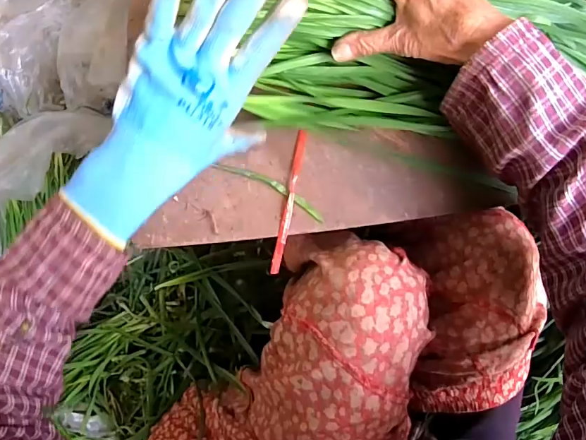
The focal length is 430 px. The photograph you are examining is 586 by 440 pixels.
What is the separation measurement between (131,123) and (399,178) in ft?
0.728

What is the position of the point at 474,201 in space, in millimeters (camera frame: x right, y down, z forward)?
(164, -13, 367)

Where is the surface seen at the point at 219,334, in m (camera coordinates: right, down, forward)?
(-0.103, 0.166, 0.605)

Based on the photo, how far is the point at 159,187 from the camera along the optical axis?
272mm

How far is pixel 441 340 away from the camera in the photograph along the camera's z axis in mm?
390

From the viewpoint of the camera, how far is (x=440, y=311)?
389 mm

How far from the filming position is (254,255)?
2.095 ft

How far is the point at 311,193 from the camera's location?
36.1cm

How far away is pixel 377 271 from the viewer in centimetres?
32.2

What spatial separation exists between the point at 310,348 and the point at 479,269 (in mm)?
167

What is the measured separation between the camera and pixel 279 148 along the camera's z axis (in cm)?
36.5

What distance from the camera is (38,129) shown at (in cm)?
54.8

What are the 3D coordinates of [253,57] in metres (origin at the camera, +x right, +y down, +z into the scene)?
(-0.023, -0.097, 0.246)

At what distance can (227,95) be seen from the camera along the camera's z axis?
0.849 feet
